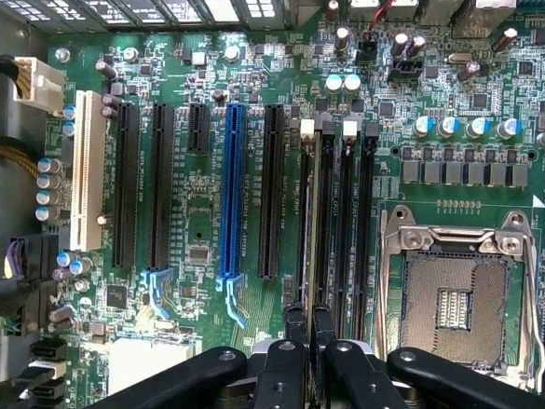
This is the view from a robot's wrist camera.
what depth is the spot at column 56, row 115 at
21.2 centimetres
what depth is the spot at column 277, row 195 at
19.3 centimetres
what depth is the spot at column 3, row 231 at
19.8 centimetres
